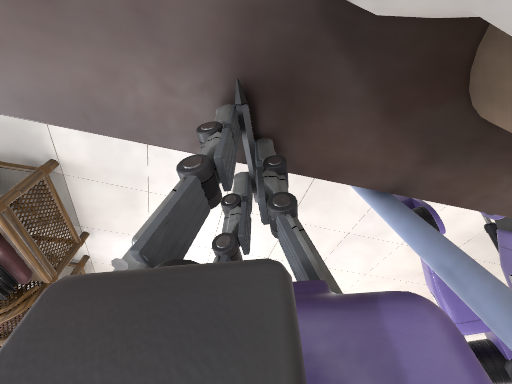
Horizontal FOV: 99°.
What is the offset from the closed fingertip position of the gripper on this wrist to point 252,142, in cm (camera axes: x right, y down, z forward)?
(0.1, -1.7, 0.2)

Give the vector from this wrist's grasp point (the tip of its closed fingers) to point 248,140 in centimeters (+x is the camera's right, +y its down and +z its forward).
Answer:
(-0.2, -1.7, -0.1)

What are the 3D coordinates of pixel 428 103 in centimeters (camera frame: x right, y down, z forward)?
(11.4, -5.9, 14.5)

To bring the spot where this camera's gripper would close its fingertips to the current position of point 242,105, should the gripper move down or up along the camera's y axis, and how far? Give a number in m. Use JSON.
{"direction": "up", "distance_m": 0.036}

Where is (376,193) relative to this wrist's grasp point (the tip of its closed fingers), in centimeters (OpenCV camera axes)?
(11.5, 2.0, 4.9)

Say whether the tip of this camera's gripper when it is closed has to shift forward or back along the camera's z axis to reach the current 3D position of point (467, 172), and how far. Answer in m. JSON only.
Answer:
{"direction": "forward", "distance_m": 0.028}

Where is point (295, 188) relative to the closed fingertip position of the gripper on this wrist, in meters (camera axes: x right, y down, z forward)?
(0.210, 0.000, 0.991)

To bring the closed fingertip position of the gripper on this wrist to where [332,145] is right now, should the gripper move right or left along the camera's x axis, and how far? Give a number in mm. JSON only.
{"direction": "right", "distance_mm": 61}

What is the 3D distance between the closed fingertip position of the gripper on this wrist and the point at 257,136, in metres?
0.023

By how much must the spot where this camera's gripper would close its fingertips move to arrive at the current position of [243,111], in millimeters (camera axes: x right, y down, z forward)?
(-4, -33, -14)

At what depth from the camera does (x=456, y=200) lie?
201 mm

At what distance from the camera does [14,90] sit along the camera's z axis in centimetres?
13.9

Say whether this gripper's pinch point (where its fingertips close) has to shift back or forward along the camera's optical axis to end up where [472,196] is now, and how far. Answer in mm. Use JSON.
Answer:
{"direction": "forward", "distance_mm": 45}

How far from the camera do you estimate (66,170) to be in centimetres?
106.5

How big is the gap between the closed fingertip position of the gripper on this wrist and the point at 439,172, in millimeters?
158

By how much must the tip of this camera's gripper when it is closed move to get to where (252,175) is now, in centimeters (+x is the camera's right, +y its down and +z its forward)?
(0.1, 0.5, 1.9)

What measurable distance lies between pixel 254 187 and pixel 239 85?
78 millimetres

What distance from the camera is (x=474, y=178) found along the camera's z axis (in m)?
0.185
